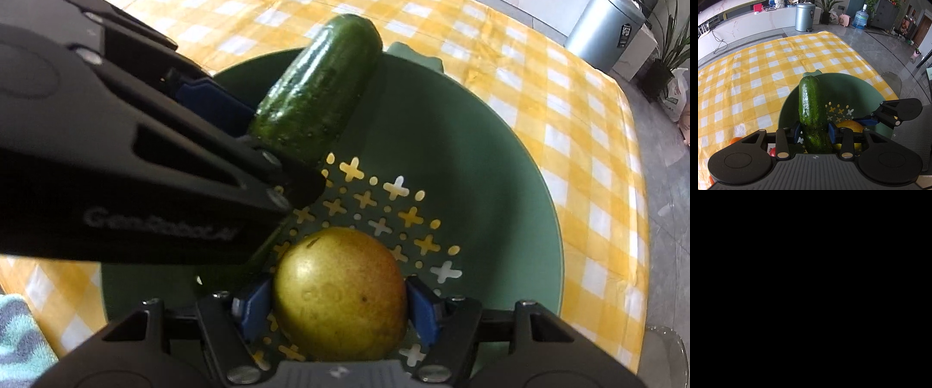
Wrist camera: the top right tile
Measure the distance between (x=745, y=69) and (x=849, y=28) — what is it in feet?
6.791

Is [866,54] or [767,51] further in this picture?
[866,54]

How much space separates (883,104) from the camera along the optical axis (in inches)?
6.33

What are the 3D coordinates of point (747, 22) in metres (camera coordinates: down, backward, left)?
(-0.988, -0.972, 0.890)

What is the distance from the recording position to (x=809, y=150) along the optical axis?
0.417 feet

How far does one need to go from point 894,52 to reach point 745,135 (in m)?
2.323

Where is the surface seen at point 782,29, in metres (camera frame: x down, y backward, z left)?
(-0.984, -1.298, 0.472)

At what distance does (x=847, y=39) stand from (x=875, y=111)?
152.9cm

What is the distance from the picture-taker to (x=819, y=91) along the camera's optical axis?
0.475 feet

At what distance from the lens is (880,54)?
132.6 centimetres

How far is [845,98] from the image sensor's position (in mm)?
235

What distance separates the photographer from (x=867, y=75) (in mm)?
337

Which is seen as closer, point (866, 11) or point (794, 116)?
point (794, 116)

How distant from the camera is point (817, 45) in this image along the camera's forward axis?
1.267 ft

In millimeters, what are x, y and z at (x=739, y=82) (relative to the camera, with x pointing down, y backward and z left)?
(-42, -251, 214)

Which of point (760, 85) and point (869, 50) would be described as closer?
point (760, 85)

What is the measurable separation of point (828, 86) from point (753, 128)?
0.590ft

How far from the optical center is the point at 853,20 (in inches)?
72.87

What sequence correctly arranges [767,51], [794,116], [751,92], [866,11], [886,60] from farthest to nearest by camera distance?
[866,11] → [886,60] → [767,51] → [751,92] → [794,116]

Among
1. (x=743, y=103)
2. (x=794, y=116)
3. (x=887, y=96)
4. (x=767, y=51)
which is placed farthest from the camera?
(x=767, y=51)

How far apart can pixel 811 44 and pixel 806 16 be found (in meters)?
1.112

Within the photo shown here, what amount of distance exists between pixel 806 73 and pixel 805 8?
1.349 metres

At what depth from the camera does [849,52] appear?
397mm
